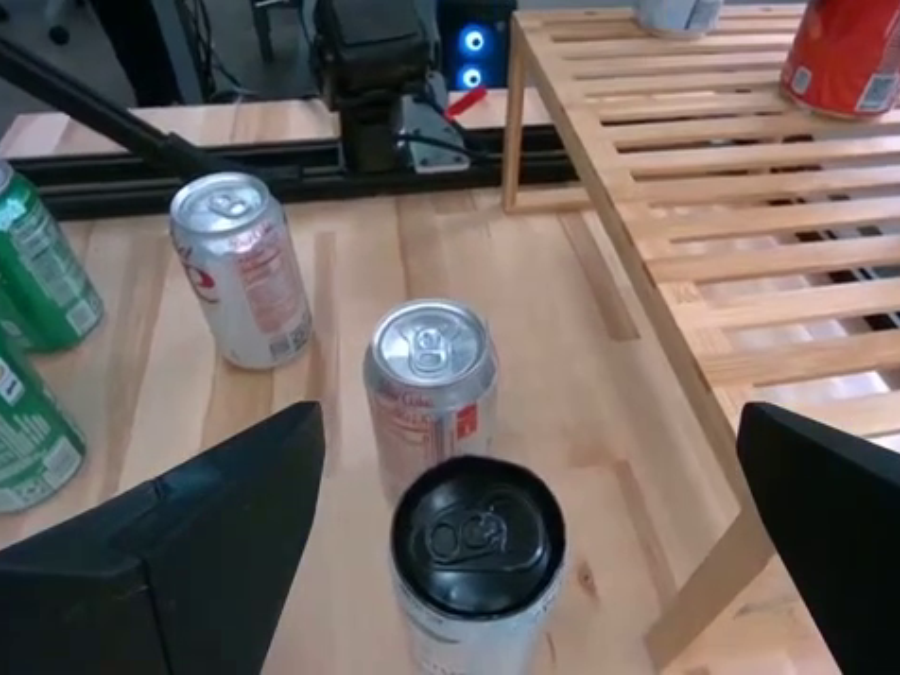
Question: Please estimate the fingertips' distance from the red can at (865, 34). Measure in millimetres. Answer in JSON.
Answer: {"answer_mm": 328}

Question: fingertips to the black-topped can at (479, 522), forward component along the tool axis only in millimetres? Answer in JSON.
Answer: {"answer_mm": 64}

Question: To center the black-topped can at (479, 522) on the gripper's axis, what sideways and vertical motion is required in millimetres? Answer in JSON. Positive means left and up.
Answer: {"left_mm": 15, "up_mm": -68}

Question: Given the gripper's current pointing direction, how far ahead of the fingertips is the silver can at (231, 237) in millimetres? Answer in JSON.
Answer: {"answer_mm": 242}

